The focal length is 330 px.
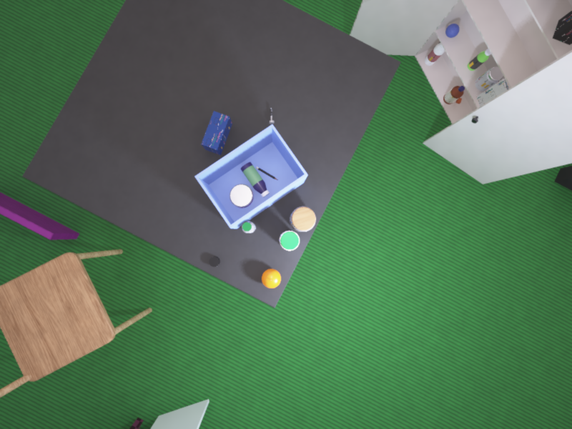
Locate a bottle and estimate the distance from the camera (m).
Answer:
(254, 179), 1.164 m

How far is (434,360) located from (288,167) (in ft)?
4.993

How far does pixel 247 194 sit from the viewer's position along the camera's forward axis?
46.09 inches

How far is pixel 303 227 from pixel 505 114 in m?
1.023

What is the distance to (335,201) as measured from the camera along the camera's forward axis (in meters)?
1.958

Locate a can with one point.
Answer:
(241, 196)

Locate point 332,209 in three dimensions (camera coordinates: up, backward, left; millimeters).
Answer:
(32, -1955, -276)

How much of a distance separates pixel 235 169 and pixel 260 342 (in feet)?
3.751

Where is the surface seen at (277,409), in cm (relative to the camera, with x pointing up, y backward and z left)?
(-112.0, -187.8, 5.1)

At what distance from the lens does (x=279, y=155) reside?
1218 mm

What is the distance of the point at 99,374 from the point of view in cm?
185.8

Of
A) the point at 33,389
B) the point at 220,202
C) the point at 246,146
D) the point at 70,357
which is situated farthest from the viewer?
the point at 33,389

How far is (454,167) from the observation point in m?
1.994

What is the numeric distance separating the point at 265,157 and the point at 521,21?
4.393ft

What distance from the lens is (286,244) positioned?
1.060 m

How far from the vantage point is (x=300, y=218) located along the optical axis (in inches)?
42.81

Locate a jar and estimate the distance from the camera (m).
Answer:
(302, 219), 1.087 m

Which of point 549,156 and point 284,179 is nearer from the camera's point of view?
point 284,179

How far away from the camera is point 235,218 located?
119.9 centimetres

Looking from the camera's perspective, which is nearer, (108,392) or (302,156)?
(302,156)
